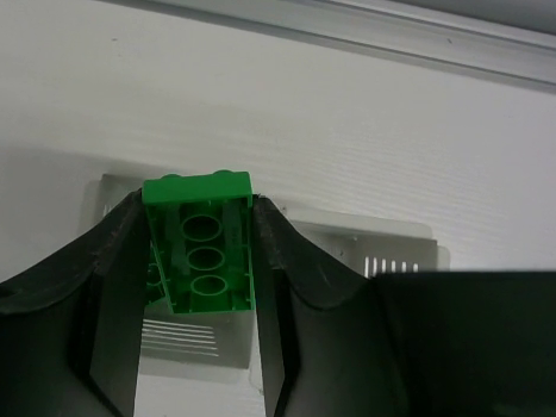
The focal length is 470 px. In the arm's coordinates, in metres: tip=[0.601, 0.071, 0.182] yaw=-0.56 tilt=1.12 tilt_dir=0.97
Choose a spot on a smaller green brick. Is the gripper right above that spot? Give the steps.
Smaller green brick: pixel (198, 213)
Going straight down, the gripper lands at: (201, 206)
Gap right in the picture: about -0.001 m
Gap up in the picture: about -0.003 m
Picture right, in the arm's axes = (cos(yaw), sin(yaw)) = (cos(-0.56), sin(-0.56)) = (0.847, -0.531)
Picture up, in the arm's axes = (-sin(yaw), cos(yaw)) = (0.531, 0.847)
Move = gap right * picture right + gap up * picture up = -0.001 * (0.847, -0.531) + (-0.003) * (0.531, 0.847) = (-0.002, -0.002) m
Goal = tip + move = (0.601, 0.071) + (-0.002, -0.002) = (0.599, 0.069) m
Length of the move = sqrt((-0.002)^2 + (-0.002)^2) = 0.003 m
Lined up (within 0.02 m)? 0.003 < 0.02, so yes
